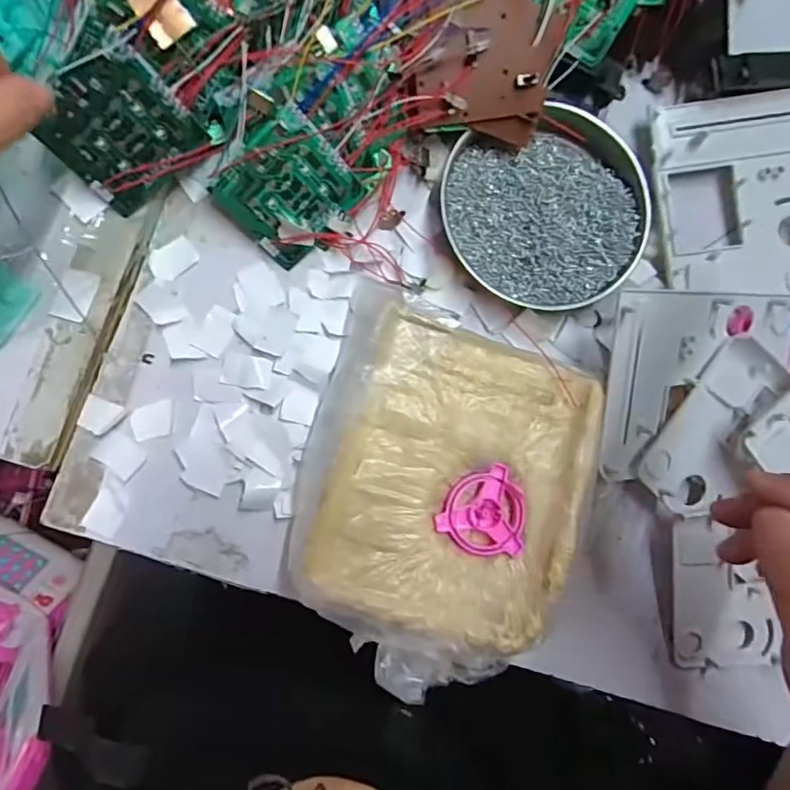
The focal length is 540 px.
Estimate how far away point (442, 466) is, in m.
0.31
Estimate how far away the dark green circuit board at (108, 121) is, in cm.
30.0
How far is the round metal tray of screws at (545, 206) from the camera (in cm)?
35.6
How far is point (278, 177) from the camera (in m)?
0.33
